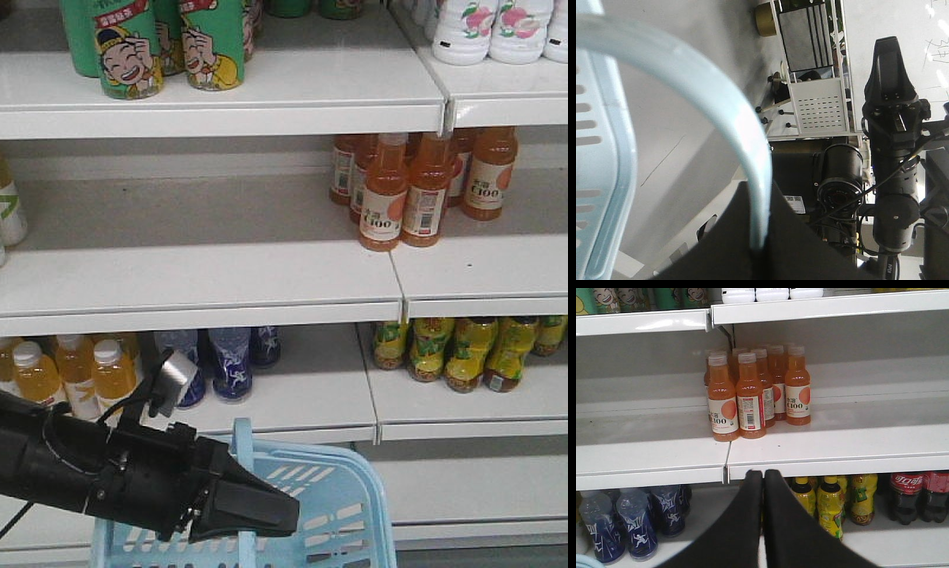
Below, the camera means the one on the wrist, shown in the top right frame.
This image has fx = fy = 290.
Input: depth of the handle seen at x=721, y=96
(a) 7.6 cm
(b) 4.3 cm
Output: a
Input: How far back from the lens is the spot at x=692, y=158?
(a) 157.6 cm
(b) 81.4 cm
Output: a
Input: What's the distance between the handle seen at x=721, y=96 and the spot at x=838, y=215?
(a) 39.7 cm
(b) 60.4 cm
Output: a
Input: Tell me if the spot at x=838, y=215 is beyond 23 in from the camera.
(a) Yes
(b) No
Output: b
